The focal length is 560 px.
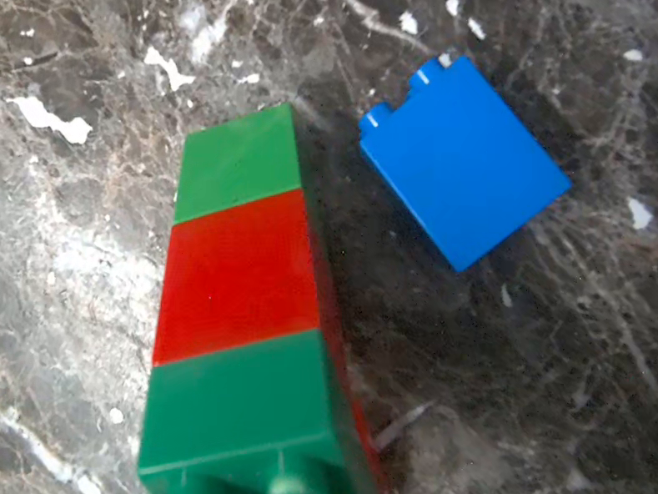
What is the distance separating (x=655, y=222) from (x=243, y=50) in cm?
12.6

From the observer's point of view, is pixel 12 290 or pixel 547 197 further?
pixel 12 290

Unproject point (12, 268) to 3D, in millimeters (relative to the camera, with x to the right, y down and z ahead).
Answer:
(-110, 7, 180)

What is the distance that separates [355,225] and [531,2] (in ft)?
0.257

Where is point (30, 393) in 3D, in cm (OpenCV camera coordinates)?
(-10.3, 4.7, 18.0)

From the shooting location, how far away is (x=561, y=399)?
17.1 centimetres

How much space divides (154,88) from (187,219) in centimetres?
6.7

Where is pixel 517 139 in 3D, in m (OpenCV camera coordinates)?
(0.043, -0.024, 0.140)

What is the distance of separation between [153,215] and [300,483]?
0.112 m

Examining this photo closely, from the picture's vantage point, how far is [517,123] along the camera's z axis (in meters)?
0.140

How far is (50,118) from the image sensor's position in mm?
179

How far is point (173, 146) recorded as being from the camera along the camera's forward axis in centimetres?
17.7

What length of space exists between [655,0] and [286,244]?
12.6cm

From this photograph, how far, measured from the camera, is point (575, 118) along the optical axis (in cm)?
17.0

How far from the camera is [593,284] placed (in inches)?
6.72

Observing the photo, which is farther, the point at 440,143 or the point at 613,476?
the point at 613,476

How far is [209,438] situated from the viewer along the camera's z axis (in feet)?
0.311

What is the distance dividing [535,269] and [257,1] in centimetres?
11.3

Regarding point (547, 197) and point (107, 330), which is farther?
point (107, 330)

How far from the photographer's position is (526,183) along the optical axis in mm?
140

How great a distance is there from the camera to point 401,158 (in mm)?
141
